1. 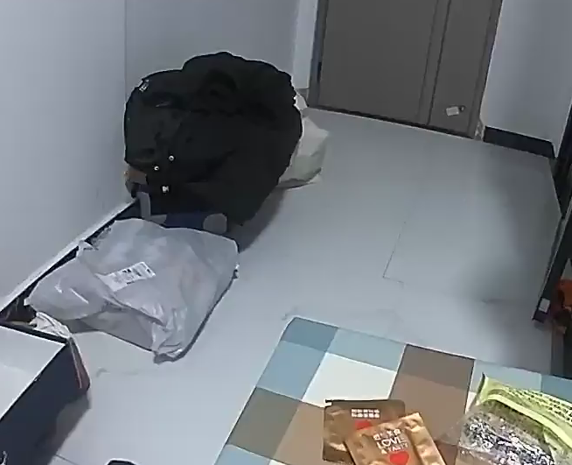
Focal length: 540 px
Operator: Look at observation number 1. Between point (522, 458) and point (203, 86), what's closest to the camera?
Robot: Of point (522, 458) and point (203, 86), the camera is closer to point (522, 458).
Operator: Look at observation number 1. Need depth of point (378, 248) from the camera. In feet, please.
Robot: Measured from the camera, point (378, 248) is 5.0 feet away.
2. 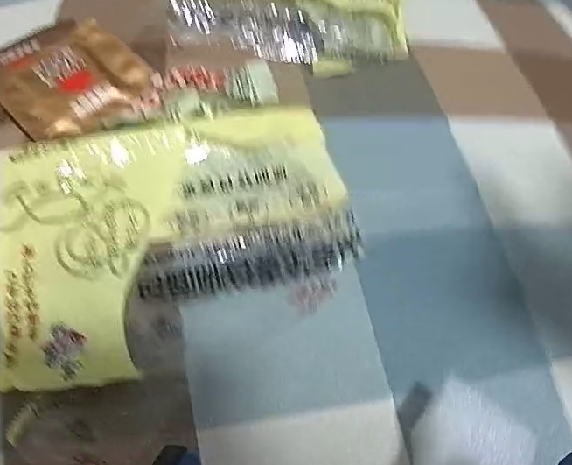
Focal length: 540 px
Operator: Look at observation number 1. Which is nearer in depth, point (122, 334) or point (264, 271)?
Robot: Of point (122, 334) and point (264, 271), the one in front from the camera's view is point (122, 334).
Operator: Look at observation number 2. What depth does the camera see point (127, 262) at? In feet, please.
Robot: The z-distance from the camera to point (127, 262) is 0.6 feet.
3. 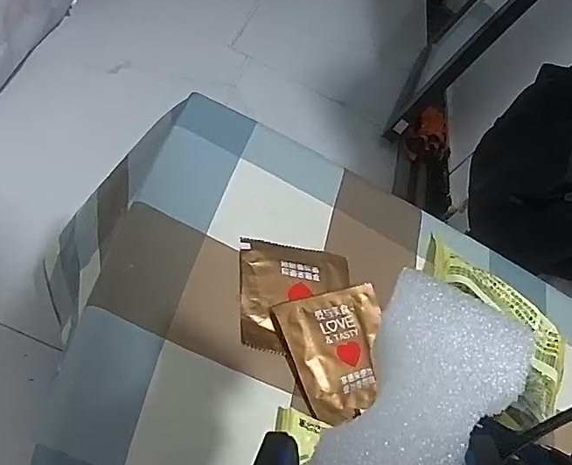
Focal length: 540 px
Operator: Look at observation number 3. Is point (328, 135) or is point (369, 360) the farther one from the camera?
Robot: Checking point (328, 135) against point (369, 360), the farther from the camera turns out to be point (328, 135).
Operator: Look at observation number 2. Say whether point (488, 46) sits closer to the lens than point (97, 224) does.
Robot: No
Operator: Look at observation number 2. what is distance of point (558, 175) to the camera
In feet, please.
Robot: The distance between the lens and point (558, 175) is 0.8 feet.
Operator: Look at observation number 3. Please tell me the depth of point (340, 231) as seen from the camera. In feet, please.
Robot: The range from the camera to point (340, 231) is 1.1 feet.
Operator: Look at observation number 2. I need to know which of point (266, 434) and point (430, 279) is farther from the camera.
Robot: Comparing point (430, 279) and point (266, 434), the more distant object is point (430, 279).
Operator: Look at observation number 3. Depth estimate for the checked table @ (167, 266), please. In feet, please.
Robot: From the lens, the checked table @ (167, 266) is about 0.8 feet away.
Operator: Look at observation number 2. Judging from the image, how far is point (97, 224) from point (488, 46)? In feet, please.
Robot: As the crow flies, point (97, 224) to point (488, 46) is 0.8 feet.
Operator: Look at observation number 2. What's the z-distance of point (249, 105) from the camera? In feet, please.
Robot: Relative to the camera, point (249, 105) sits at a depth of 0.7 feet.
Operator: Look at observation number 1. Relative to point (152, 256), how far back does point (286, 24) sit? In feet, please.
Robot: Compared with point (152, 256), point (286, 24) is farther from the lens by 4.1 feet.
